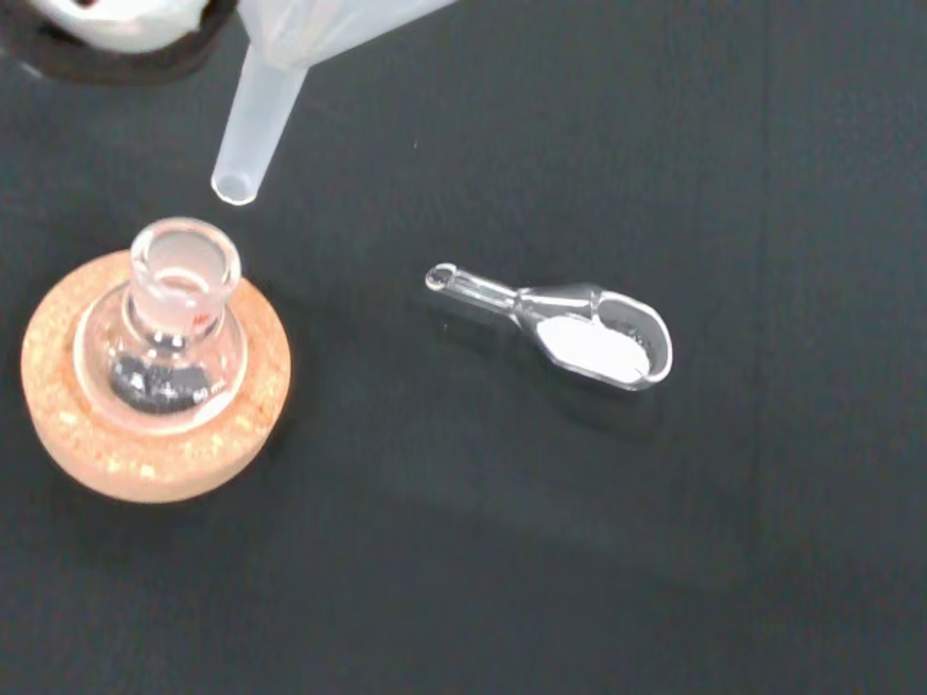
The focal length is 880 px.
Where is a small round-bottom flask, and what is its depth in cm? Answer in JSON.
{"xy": [160, 343], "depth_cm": 24.7}
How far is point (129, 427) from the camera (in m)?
0.265
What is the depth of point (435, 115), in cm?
39.2
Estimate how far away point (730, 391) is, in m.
0.392
